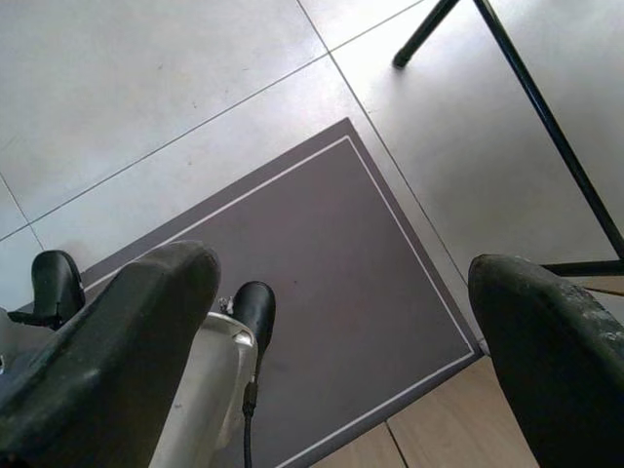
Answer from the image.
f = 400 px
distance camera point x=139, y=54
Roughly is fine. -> It's about 65 cm away.
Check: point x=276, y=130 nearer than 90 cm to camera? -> yes
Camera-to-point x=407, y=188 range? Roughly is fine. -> About 67 cm.
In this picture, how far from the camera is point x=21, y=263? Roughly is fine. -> Its depth is about 65 cm.
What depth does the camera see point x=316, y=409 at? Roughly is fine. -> It's 65 cm away.
